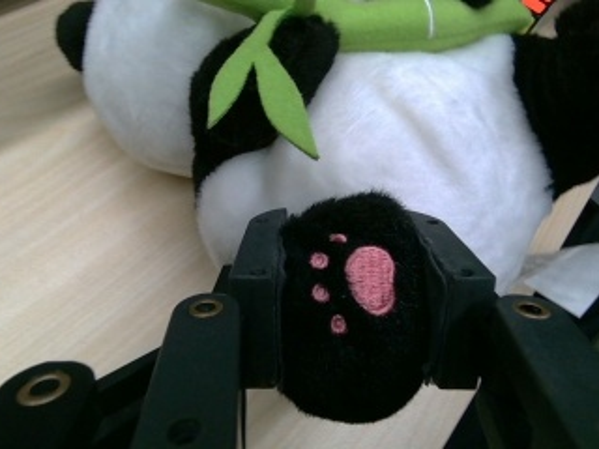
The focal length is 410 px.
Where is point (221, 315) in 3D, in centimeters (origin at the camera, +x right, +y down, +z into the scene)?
(-1.3, 1.6, 7.1)

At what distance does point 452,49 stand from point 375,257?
0.09m

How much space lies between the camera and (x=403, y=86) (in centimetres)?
11.9

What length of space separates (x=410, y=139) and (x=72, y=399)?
0.334 feet

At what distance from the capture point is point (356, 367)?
0.254 ft

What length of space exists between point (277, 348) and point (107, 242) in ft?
0.46

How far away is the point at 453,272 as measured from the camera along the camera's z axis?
0.08 m

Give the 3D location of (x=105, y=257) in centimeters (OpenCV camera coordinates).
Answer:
(-8.8, 1.5, 18.7)

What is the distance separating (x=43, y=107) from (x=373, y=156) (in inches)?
7.65

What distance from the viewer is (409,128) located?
118mm

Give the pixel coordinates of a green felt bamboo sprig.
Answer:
(274, 79)

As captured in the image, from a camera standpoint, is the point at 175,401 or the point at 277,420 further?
the point at 277,420

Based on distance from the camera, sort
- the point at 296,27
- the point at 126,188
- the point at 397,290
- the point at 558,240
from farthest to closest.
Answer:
the point at 558,240
the point at 126,188
the point at 296,27
the point at 397,290

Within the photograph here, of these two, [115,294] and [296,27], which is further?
[115,294]

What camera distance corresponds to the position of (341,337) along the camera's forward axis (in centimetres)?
7.9

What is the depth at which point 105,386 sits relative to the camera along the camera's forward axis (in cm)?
6.5

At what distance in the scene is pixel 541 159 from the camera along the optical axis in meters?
0.14

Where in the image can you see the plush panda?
(399, 148)

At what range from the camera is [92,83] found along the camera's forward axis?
6.21 inches
